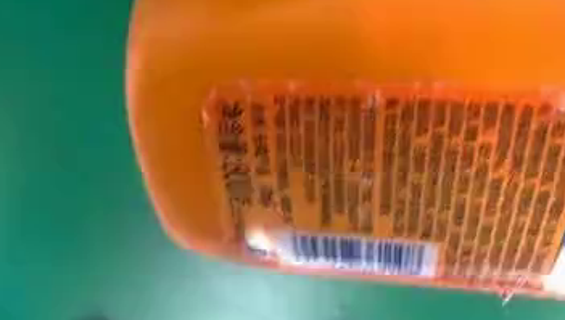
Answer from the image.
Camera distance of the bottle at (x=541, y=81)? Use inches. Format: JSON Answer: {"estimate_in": 4.5}
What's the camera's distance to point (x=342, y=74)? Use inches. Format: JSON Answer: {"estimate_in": 4.8}
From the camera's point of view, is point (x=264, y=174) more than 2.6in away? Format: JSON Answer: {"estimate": true}
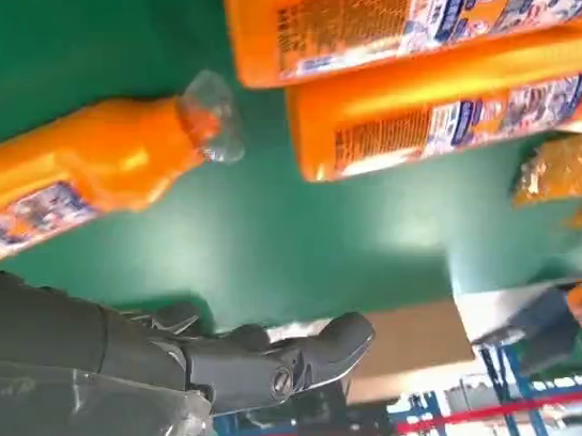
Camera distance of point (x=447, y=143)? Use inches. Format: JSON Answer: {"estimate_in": 12.2}
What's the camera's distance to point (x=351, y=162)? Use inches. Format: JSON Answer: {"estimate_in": 11.6}
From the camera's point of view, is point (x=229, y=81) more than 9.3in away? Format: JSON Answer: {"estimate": true}
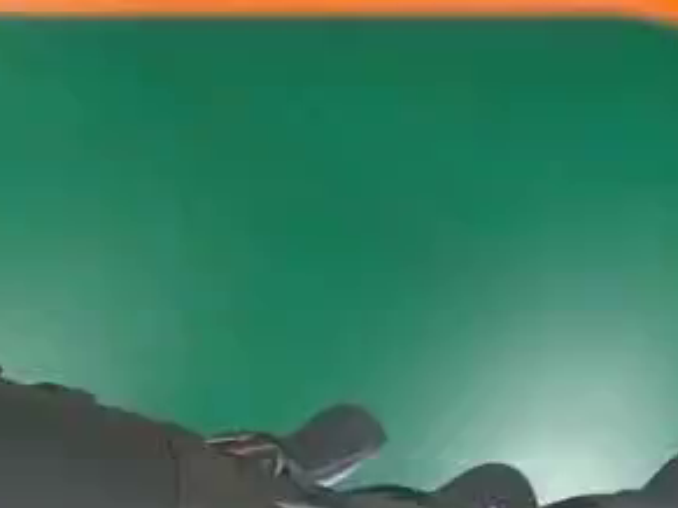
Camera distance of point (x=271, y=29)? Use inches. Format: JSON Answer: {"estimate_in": 10.5}
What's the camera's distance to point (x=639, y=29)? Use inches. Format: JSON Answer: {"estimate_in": 9.0}
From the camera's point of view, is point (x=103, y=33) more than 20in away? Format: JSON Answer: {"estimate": false}
